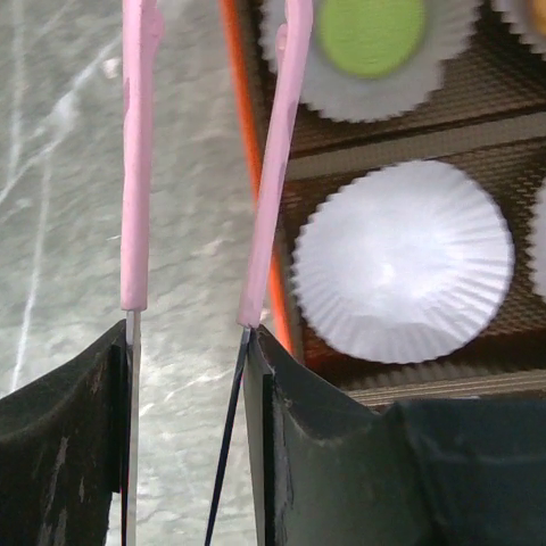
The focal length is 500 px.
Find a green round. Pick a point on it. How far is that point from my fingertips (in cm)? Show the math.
Where the fingertips would meet: at (192, 333), depth ≈ 14.9 cm
Green round: at (367, 29), depth ≈ 20.9 cm
Ahead = object depth − fingertip depth = 20.9 − 14.9 = 6.0 cm
Right of the fingertips ≈ 7.2 cm
Down from the fingertips ≈ -12.2 cm
Total distance = √(ahead² + right² + down²) = √(6.0² + 7.2² + (-12.2)²) = 15.4 cm
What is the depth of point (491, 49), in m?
0.212
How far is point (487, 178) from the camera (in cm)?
22.3
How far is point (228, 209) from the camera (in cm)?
25.5
